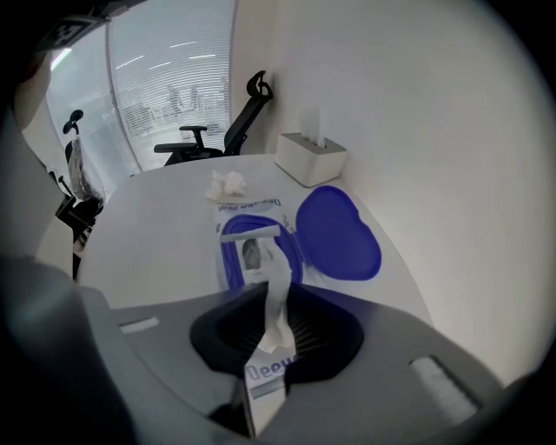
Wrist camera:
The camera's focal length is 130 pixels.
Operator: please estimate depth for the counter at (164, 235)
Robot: Approx. 153 mm
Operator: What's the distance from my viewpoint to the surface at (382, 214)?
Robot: Approx. 219 mm
